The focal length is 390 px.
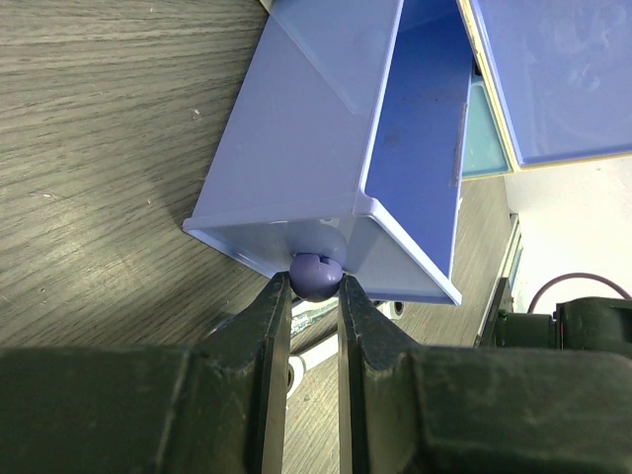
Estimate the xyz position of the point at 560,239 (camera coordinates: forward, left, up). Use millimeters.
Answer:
(709, -451, -1)

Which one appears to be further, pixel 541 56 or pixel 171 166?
pixel 541 56

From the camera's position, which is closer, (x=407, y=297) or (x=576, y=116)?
(x=407, y=297)

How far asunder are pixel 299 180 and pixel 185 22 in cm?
8.4

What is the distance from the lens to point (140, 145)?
125 millimetres

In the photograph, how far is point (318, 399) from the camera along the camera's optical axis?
0.19 metres

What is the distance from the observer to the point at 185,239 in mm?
137

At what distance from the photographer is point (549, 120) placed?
189 millimetres

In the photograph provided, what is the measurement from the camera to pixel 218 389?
46 mm

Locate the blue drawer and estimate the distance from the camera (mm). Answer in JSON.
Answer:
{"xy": [336, 148], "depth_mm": 105}

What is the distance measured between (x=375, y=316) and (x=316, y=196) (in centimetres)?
3.5

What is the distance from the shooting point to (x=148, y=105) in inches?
5.04

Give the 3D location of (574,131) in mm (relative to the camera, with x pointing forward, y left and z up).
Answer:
(192, -129, 54)

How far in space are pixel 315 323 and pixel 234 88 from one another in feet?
0.38

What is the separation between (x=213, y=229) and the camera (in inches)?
5.04

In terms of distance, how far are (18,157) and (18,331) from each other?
4.4 cm

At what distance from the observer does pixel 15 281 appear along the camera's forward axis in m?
0.10

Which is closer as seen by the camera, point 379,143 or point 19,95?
point 19,95
